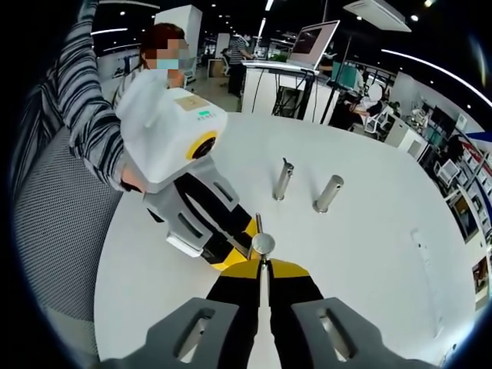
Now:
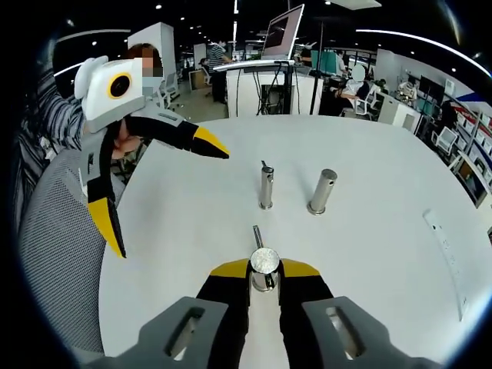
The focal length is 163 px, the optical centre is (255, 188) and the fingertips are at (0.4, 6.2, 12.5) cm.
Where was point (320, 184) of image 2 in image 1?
[328, 186]
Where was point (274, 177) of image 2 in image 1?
[292, 174]
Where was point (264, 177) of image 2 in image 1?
[284, 172]
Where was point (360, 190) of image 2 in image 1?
[360, 199]
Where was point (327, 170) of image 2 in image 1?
[337, 176]
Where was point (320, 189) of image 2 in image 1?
[327, 191]
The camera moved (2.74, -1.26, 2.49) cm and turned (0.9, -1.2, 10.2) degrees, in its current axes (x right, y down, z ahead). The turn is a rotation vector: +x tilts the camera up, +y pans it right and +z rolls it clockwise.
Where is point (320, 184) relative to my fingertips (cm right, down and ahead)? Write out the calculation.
Match in image 1: (328, 186)
Lens distortion: too large to triangulate
Depth: about 18.1 cm
Right of the camera: about 7.5 cm
Down from the camera: about -0.5 cm
From the fingertips = (right, down, depth) - fingertips = (7.5, -0.5, 18.1) - (0.4, 6.2, 12.5) = (7.1, -6.7, 5.6) cm
Between the fingers? no
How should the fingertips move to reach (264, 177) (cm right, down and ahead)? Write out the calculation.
Match in image 1: (284, 172)
Lens distortion: small
Corrected for the turn = (284, 172) rotated by (-0.9, 1.2, -10.2) degrees = (284, 169)
Parallax in x = 284 - 264 = 20 px
Pixels from centre = 284 - 255 = 29 px
Depth = (focal length * move right - pixels from centre * move ahead) / parallax = (163 * 2.74 - 29 * 2.49) / 20 = (446.62 - 72.21) / 20 = 374.41 / 20 = 18.7 cm
Right of the camera: about 0.9 cm
Down from the camera: about -1.2 cm
From the fingertips = (right, down, depth) - fingertips = (0.9, -1.2, 18.7) - (0.4, 6.2, 12.5) = (0.5, -7.4, 6.2) cm
Between the fingers? no
